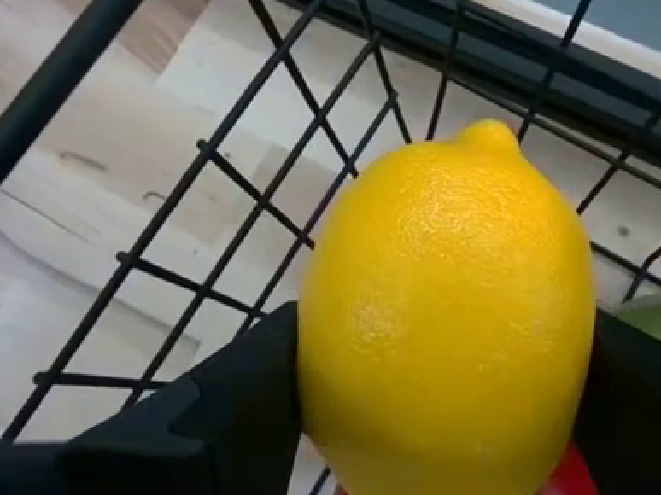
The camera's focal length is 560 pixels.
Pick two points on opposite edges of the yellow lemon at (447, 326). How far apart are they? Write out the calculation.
True size ≈ 4.5 cm
Edge pixels: (299, 322), (591, 331)
Size in pixels = √((591 - 299)² + (331 - 322)²) = 292 px
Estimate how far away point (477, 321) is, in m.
0.078
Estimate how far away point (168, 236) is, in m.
0.200
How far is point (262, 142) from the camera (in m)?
0.207
